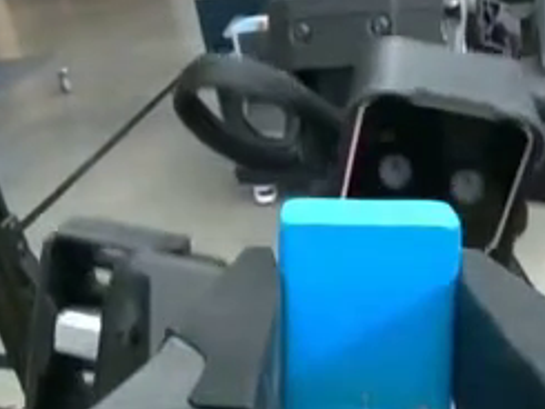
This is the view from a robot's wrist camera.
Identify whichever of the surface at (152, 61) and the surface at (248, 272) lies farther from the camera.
The surface at (152, 61)
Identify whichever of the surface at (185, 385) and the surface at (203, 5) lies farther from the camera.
The surface at (203, 5)
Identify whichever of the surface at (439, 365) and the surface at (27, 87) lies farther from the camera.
The surface at (27, 87)
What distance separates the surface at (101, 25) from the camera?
17.3 ft
